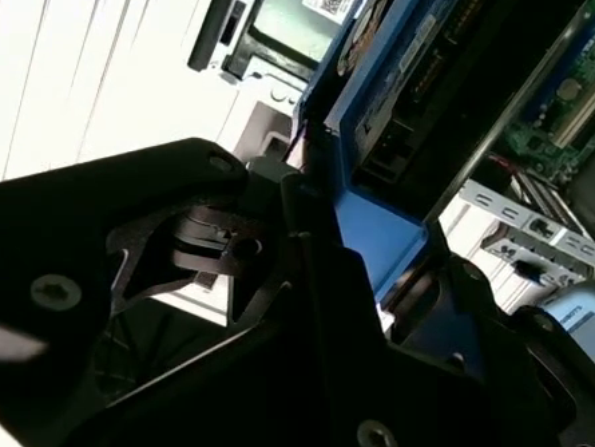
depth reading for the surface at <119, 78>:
49.9 centimeters
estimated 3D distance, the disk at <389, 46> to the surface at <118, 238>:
9.3 centimeters
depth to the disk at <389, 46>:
14.2 centimeters
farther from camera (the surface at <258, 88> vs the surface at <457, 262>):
the surface at <258, 88>
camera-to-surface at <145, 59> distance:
48.9 centimeters
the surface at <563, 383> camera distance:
10.5 centimeters
